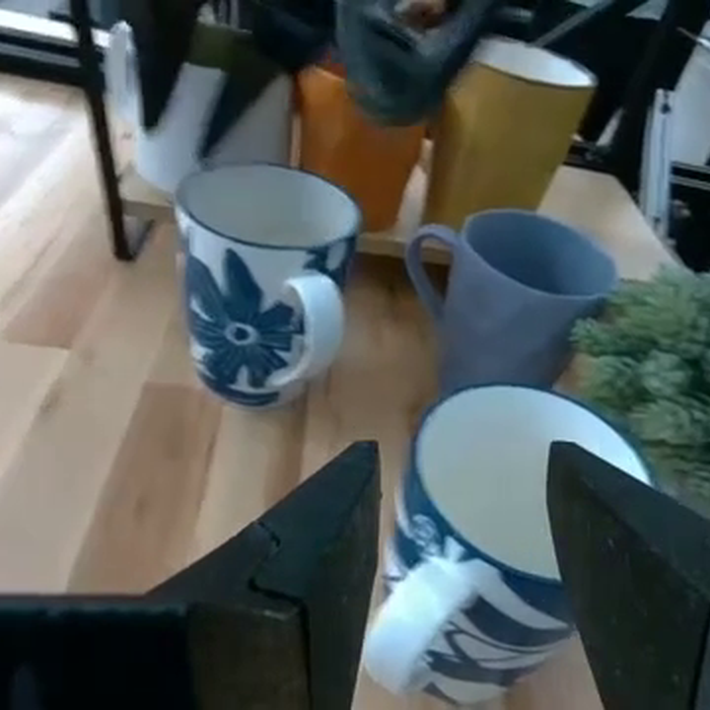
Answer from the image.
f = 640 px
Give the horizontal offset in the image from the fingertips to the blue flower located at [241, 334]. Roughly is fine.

4 inches left

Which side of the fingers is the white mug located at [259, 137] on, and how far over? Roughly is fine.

4 inches left

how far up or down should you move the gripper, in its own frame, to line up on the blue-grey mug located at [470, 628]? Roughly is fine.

4 inches down

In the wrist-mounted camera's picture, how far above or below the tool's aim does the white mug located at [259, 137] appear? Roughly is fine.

2 inches up

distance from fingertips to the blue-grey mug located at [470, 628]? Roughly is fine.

4 inches

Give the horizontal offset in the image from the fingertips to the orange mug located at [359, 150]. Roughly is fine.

2 inches left

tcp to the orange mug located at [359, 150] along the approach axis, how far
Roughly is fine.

12 inches

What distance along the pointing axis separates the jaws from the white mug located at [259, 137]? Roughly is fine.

12 inches

